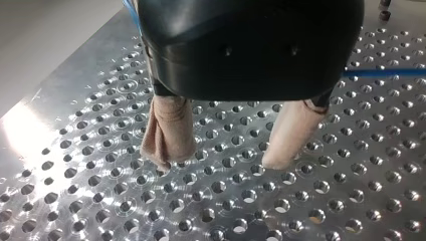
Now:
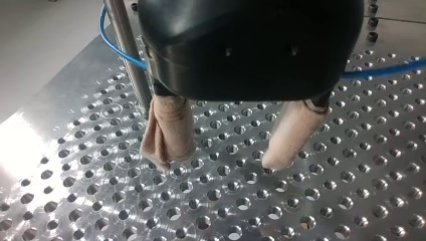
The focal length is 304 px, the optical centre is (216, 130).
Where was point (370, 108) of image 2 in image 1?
[382, 99]
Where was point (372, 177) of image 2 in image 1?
[384, 169]
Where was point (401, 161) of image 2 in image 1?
[415, 152]
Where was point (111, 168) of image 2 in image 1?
[113, 159]
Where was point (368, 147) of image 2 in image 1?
[380, 138]
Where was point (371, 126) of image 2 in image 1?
[383, 116]
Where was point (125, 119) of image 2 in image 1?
[128, 110]
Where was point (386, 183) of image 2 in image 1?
[399, 175]
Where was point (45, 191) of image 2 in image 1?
[46, 182]
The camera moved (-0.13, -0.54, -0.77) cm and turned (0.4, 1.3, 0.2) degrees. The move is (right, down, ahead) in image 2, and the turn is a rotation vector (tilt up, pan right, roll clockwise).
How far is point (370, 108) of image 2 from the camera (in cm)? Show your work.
Same point in image 1: (382, 99)
Lens distortion: small
With the camera's turn undone = (382, 99) rotated by (-0.4, -1.3, -0.2) degrees = (373, 101)
Disparity in y = 101 − 108 = -7 px, too small to triangulate
Depth ≈ 24.5 cm
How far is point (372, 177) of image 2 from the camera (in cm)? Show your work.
Same point in image 1: (384, 169)
Lens distortion: small
With the camera's turn undone = (384, 169) rotated by (-0.4, -1.3, -0.2) degrees = (375, 170)
Disparity in y = 170 − 177 = -7 px, too small to triangulate
Depth ≈ 20.3 cm
